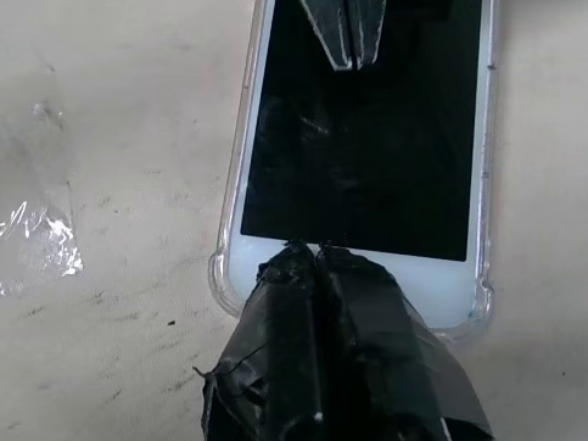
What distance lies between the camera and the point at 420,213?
10.3 centimetres

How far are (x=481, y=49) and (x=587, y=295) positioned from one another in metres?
0.058

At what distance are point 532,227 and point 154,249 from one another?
0.083m

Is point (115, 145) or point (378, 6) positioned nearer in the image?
point (378, 6)

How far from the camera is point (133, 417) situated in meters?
0.101

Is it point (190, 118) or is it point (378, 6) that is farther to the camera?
point (190, 118)

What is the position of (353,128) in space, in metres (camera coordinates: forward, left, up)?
(0.106, -0.013, 0.020)

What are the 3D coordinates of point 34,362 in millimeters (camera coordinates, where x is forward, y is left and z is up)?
(104, 59, -32)

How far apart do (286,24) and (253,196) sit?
4.1 cm

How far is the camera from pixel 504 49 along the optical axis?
0.371 feet

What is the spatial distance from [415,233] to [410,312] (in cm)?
3.1

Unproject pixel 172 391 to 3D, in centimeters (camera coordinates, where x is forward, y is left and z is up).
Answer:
(10.2, 2.6, -3.7)

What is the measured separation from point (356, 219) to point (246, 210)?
24mm

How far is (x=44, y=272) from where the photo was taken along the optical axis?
4.27 inches

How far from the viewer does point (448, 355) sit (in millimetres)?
67

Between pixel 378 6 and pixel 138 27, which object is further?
pixel 138 27

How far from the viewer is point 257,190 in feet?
0.347

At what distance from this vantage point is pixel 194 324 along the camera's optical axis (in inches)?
4.12

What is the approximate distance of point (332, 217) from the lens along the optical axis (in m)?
0.103

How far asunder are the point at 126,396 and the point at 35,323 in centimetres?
2.7

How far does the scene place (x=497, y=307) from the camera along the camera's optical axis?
102mm
